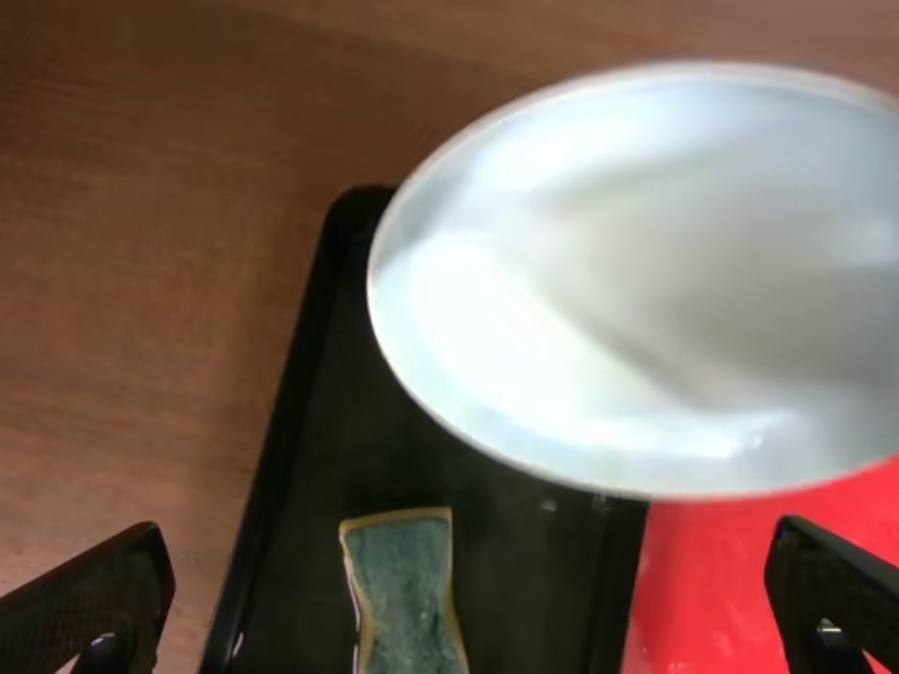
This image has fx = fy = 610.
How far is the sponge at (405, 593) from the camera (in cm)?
29.0
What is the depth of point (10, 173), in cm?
33.7
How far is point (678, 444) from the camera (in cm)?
24.4
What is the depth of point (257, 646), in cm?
30.2
